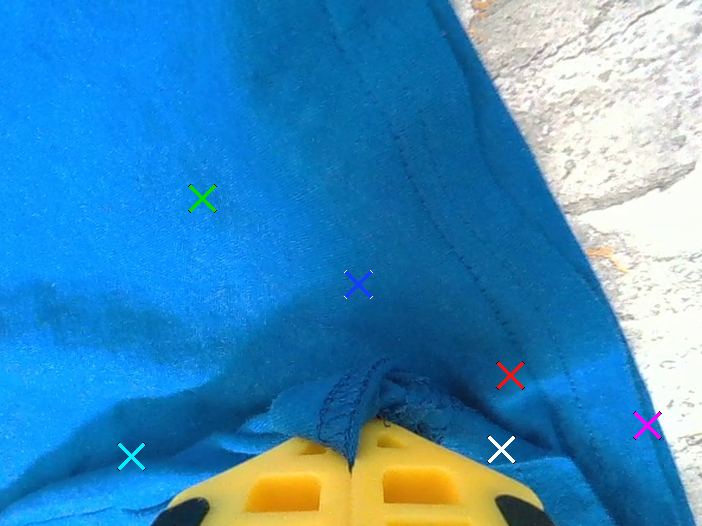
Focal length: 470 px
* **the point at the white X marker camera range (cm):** 10
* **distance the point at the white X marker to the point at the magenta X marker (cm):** 3
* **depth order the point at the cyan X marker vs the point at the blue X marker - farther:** point at the cyan X marker
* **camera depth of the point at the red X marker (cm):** 11
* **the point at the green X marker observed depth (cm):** 11
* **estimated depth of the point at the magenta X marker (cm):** 10
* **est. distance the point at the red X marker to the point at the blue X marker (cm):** 4
